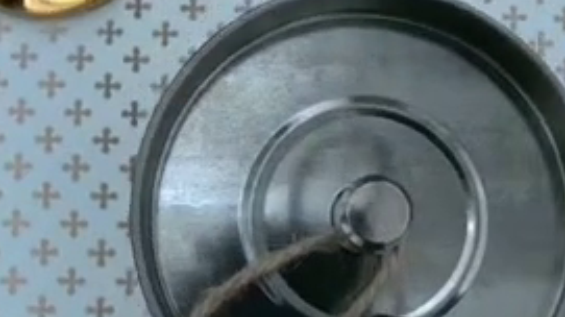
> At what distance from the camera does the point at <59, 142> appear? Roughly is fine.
approximately 20 cm
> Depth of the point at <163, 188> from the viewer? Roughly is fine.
approximately 15 cm
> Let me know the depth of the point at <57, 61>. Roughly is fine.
approximately 20 cm
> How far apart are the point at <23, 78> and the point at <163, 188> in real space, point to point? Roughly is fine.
approximately 8 cm
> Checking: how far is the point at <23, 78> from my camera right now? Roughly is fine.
approximately 20 cm
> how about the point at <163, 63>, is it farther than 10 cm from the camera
yes
